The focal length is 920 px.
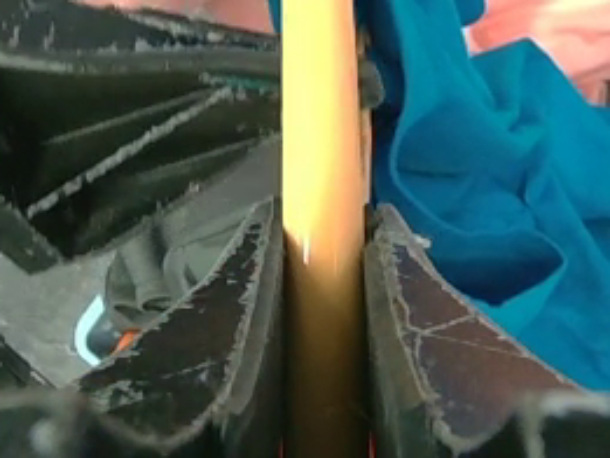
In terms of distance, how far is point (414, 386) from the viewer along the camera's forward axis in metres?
0.080

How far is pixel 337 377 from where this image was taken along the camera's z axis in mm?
119

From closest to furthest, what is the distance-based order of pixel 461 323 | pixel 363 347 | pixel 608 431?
pixel 608 431 < pixel 461 323 < pixel 363 347

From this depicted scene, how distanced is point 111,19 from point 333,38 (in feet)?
0.158

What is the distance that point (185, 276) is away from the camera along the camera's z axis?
1.637 feet

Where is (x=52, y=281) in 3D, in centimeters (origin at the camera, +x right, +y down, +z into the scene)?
(-19.7, 4.0, 72.9)

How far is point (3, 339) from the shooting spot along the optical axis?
28.41 inches

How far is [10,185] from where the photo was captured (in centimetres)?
17.7

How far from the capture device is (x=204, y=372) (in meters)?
0.085

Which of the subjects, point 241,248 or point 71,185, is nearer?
point 241,248

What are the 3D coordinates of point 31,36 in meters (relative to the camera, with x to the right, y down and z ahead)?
(-0.046, -0.032, 0.151)

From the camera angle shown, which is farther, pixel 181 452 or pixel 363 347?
pixel 363 347

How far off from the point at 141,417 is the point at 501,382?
0.031 metres

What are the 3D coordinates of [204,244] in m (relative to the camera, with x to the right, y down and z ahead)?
(-0.054, 0.007, 0.501)

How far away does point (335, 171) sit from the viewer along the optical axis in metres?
0.130

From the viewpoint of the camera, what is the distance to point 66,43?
155mm

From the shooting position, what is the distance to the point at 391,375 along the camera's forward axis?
0.086m

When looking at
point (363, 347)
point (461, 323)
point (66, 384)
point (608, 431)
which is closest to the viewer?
point (608, 431)

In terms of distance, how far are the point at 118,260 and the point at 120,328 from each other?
0.043 metres

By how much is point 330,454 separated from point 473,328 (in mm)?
30

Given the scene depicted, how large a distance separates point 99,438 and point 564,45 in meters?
0.613

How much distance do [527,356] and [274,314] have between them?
0.030 meters

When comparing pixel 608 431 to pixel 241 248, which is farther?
pixel 241 248
